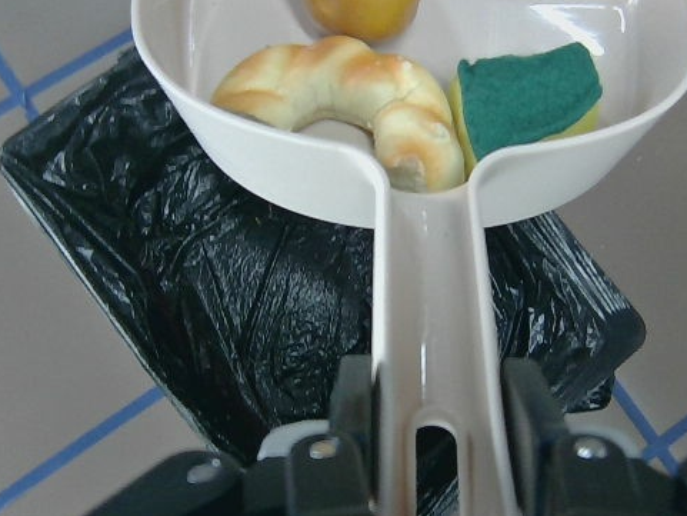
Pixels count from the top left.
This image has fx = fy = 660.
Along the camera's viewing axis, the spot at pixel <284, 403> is 451 mm out.
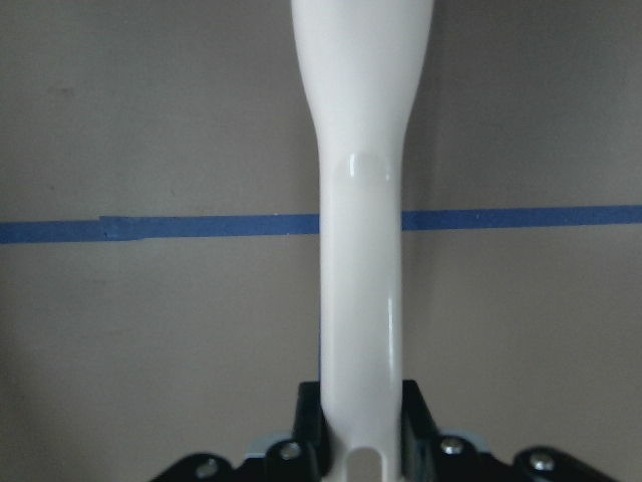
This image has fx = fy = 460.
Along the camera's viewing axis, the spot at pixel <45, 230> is 197 mm out.
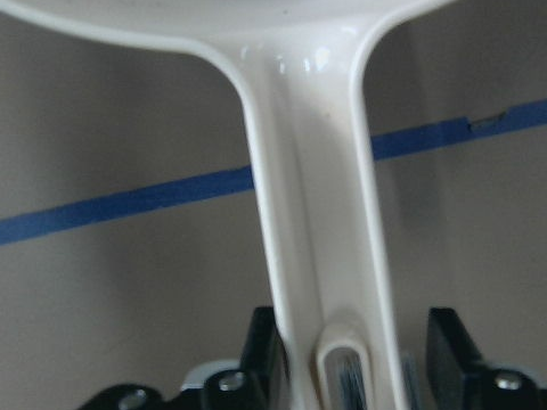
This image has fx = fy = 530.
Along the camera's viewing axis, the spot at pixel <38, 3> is 168 mm out.
